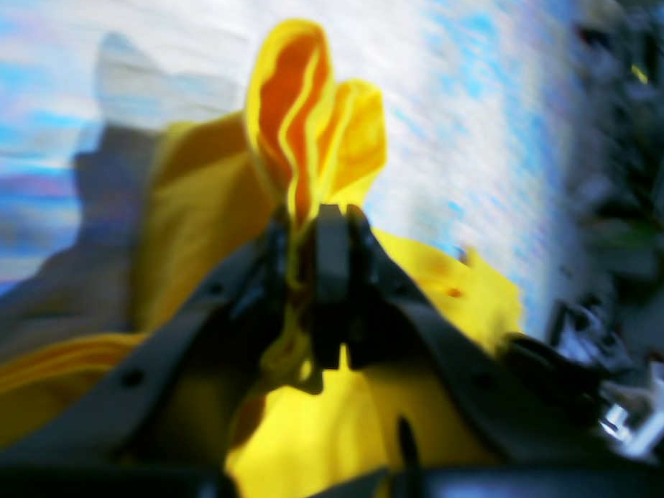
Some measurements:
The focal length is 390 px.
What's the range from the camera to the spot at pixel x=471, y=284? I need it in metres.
0.452 m
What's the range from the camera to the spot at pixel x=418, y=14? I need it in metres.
0.349 m
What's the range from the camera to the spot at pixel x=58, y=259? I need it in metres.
0.149 m
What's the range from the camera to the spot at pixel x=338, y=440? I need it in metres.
0.285 m
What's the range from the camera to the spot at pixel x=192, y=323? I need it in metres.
0.076 m
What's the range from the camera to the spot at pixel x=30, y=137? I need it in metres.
0.140 m
